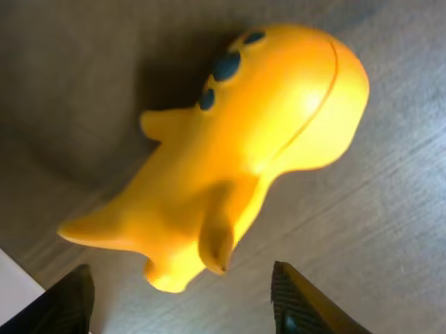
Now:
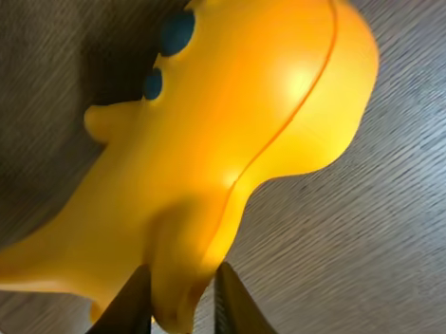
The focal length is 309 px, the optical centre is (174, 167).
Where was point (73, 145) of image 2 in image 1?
[128, 142]
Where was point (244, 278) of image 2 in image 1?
[261, 254]
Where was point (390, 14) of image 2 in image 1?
[385, 49]
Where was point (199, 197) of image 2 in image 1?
[238, 183]
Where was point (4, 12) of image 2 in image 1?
[80, 36]
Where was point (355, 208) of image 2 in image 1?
[354, 199]
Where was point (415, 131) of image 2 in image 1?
[403, 139]
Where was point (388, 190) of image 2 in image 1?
[381, 185]
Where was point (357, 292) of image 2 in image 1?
[354, 269]
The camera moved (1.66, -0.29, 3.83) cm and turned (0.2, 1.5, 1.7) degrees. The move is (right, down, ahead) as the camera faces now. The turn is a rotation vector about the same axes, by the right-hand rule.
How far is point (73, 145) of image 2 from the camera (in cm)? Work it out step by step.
Same point in image 1: (128, 142)
Lens distortion: small
Without the rotation = (128, 142) rotated by (-0.2, -1.5, -1.7) degrees = (119, 144)
Disparity in x = 119 − 73 = 46 px
Pixels from centre = 119 − 174 = -55 px
Depth = (focal length × move right − pixels from centre × move ahead) / disparity = (309 × 1.66 − (-55) × 3.83) / 46 = (512.94 − (-210.65)) / 46 = 723.59 / 46 = 15.7 cm
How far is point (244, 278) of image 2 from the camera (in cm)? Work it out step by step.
Same point in image 1: (261, 254)
Lens distortion: small
Without the rotation = (261, 254) rotated by (-0.2, -1.5, -1.7) degrees = (255, 252)
Disparity in y = 252 − 278 = -26 px
Pixels from centre = 252 − 167 = 85 px
Depth = (focal length × move down − pixels from centre × move ahead) / disparity = (309 × (-0.29) − 85 × 3.83) / (-26) = (-89.61 − 325.55) / (-26) = -415.16 / (-26) = 16.0 cm
